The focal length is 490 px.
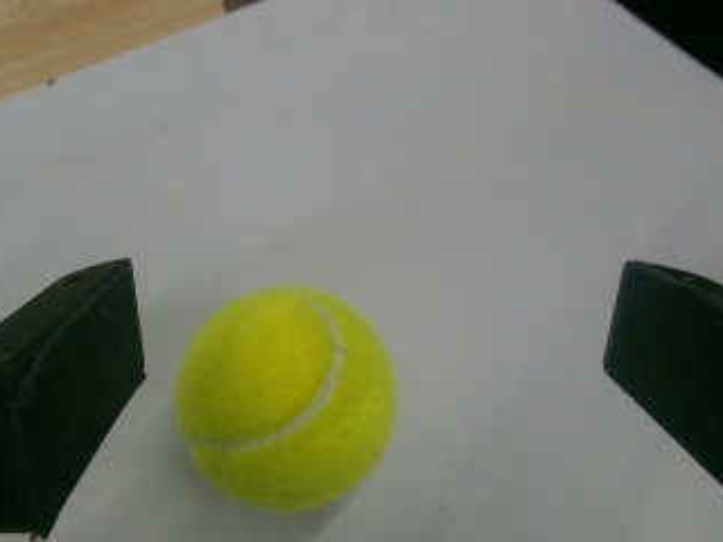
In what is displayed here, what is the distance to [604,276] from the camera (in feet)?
0.86

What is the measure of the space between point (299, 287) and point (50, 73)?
168 millimetres

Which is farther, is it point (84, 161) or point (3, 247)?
point (84, 161)

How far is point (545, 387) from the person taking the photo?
0.726 feet

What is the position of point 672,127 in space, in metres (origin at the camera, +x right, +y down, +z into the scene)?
(0.204, -0.095, 0.340)

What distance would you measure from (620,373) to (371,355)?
6.3 centimetres

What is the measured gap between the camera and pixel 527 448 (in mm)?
205

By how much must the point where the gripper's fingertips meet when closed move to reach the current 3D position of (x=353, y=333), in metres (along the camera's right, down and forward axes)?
(-0.003, 0.015, 0.026)

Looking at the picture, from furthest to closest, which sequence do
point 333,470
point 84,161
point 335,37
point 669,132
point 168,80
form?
1. point 669,132
2. point 335,37
3. point 168,80
4. point 84,161
5. point 333,470

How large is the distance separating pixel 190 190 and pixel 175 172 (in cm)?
1.2

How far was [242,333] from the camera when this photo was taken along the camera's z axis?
0.13 m

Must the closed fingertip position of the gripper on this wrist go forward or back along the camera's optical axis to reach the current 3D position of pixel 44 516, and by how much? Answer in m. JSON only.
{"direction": "back", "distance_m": 0.050}

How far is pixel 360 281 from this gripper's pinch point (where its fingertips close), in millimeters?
107

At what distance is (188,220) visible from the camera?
8.16 inches

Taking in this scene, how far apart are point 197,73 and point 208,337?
0.562ft

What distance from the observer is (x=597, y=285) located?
0.26 meters

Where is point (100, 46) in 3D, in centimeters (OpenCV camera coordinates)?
(-13.8, -11.9, 24.8)

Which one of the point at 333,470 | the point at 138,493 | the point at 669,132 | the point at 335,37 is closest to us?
the point at 333,470

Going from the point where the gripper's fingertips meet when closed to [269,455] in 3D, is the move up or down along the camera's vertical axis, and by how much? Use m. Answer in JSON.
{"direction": "down", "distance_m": 0.044}

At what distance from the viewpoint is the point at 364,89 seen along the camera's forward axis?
276mm

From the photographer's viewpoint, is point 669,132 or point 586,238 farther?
point 669,132

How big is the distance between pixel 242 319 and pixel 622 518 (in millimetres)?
176

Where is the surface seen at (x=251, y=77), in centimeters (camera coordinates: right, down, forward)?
(-5.8, -10.2, 25.5)

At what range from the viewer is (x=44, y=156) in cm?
20.1

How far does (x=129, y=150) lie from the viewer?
214 millimetres

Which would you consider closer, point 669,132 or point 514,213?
point 514,213

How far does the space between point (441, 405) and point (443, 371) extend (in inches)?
0.57
